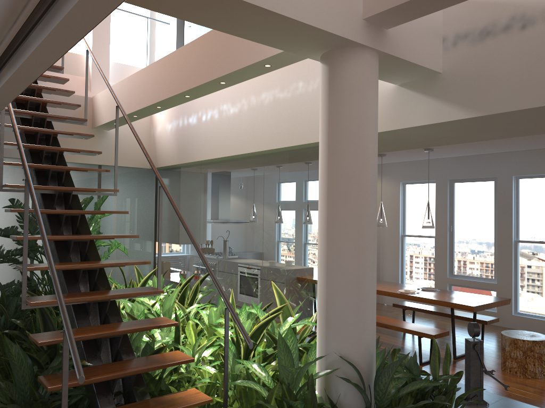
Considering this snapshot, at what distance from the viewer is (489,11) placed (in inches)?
108

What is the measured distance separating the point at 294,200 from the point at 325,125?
169 centimetres

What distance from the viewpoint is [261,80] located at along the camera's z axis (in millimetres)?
4419

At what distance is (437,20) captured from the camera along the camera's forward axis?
2.93m

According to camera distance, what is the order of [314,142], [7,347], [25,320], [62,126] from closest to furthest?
[7,347]
[314,142]
[25,320]
[62,126]

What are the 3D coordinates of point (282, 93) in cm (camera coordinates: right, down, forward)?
(9, -98, 417)

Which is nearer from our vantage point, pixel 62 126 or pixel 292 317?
pixel 292 317

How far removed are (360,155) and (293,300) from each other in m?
2.05

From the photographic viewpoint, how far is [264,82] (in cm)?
437

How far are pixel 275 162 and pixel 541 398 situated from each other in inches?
130

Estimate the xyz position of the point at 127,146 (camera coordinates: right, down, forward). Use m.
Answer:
(-1.87, -0.74, 6.10)

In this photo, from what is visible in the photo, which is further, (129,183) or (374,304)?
(129,183)

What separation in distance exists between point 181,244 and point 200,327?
1774mm

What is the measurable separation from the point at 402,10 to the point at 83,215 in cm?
251

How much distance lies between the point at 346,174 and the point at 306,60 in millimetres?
1774

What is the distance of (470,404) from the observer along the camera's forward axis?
10.7 ft

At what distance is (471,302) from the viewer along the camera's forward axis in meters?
5.41

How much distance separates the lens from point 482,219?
25.2 ft

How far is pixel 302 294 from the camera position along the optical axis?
4112mm

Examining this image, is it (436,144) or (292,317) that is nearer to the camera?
(292,317)

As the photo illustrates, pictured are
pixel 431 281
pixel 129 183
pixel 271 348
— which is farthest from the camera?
pixel 431 281

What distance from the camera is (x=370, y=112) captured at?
2.55 metres

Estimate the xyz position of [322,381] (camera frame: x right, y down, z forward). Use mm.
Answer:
(272, 962, 2551)
